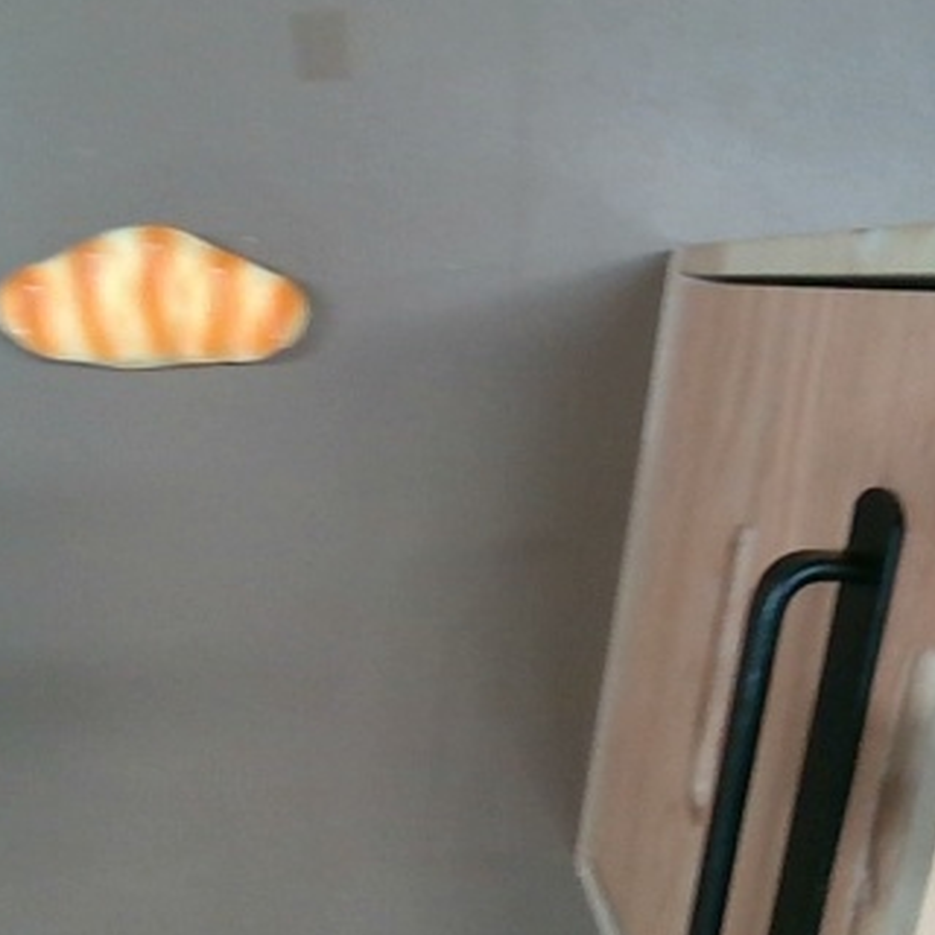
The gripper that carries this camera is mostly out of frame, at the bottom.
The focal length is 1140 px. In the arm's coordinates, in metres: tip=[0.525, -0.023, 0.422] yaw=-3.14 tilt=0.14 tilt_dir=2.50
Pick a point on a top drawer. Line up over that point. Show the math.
Top drawer: at (842, 451)
Going straight down, the gripper lands at: (363, 454)
Gap right in the image: about 0.150 m
Gap up in the image: about 0.033 m
Image right, in the arm's axes = (cos(yaw), sin(yaw)) = (cos(-3.14), sin(-3.14)) = (-1.000, -0.002)
Image up, in the arm's axes = (-sin(yaw), cos(yaw)) = (0.002, -1.000)
Move = gap right * image right + gap up * image up = 0.150 * (-1.000, -0.002) + 0.033 * (0.002, -1.000) = (-0.150, -0.033) m
New position = tip + move = (0.525, -0.023) + (-0.150, -0.033) = (0.375, -0.056) m
Length of the move = sqrt((-0.150)^2 + (-0.033)^2) = 0.154 m
Lined up before moving (within 0.02 m)? 0.154 >= 0.02, so no
